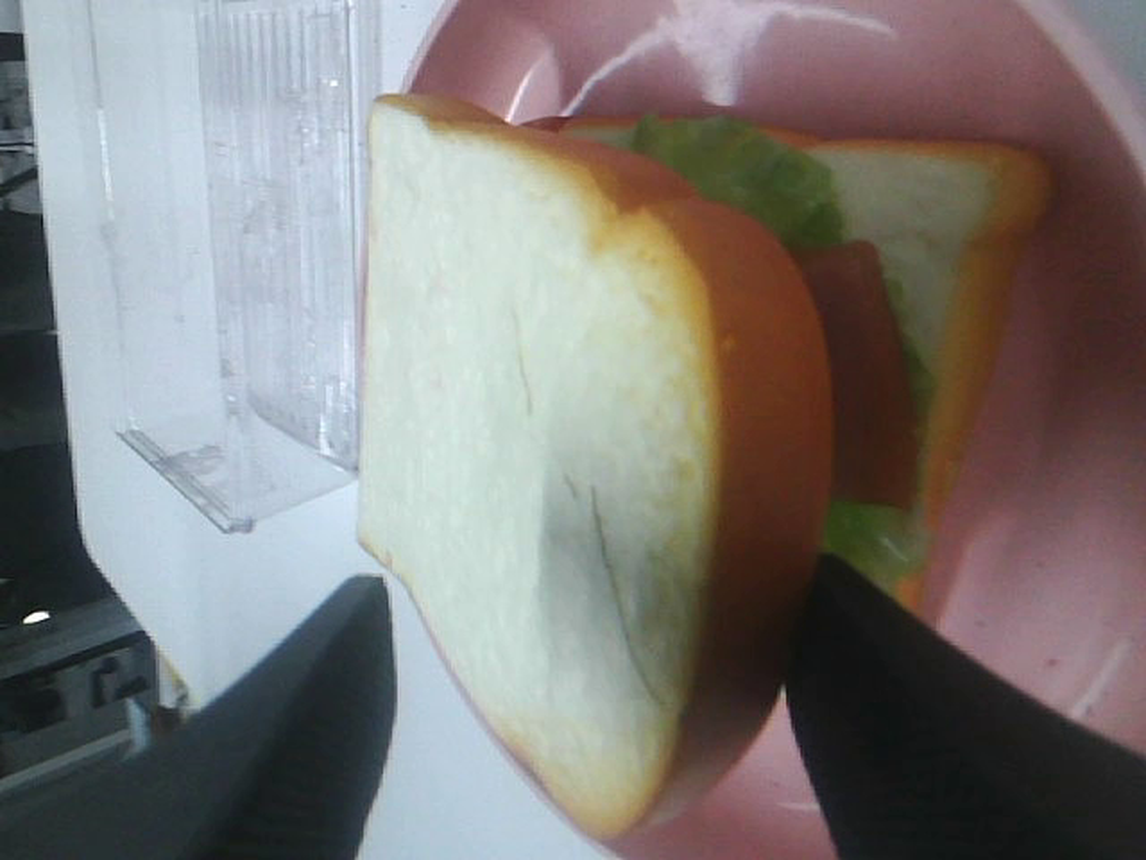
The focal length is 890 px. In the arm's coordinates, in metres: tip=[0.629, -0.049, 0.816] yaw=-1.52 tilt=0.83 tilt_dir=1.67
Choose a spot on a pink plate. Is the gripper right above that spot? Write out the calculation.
Pink plate: pixel (1035, 583)
Where the gripper would land: (574, 630)
Error right in the image ≈ 0.034 m
Error up in the image ≈ -0.010 m (as if seen from straight overhead; perspective puts the point's pixel above the landing spot)
Image right, in the arm's axes = (cos(yaw), sin(yaw)) = (cos(-1.52), sin(-1.52)) = (0.051, -0.999)
Image up, in the arm's axes = (-sin(yaw), cos(yaw)) = (0.999, 0.051)
Move = error right × image right + error up × image up = 0.034 × (0.051, -0.999) + (-0.010) × (0.999, 0.051) = (-0.008, -0.034) m
New position = tip + move = (0.629, -0.049) + (-0.008, -0.034) = (0.621, -0.083) m
Length of the move = √((-0.008)² + (-0.034)²) = 0.035 m
Lined up (within 0.02 m)? 0.035 ≥ 0.02, so no
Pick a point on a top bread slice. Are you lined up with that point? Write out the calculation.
Top bread slice: pixel (595, 479)
Where the gripper would land: (574, 630)
Error right in the image ≈ 0.000 m
Error up in the image ≈ 0.022 m
Image right, in the arm's axes = (cos(yaw), sin(yaw)) = (cos(-1.52), sin(-1.52)) = (0.051, -0.999)
Image up, in the arm's axes = (-sin(yaw), cos(yaw)) = (0.999, 0.051)
Move = error right × image right + error up × image up = 0.000 × (0.051, -0.999) + 0.022 × (0.999, 0.051) = (0.022, 0.001) m
New position = tip + move = (0.629, -0.049) + (0.022, 0.001) = (0.651, -0.048) m
Length of the move = √(0.022² + 0.001²) = 0.022 m
Lined up (within 0.02 m)? 0.022 ≥ 0.02, so no
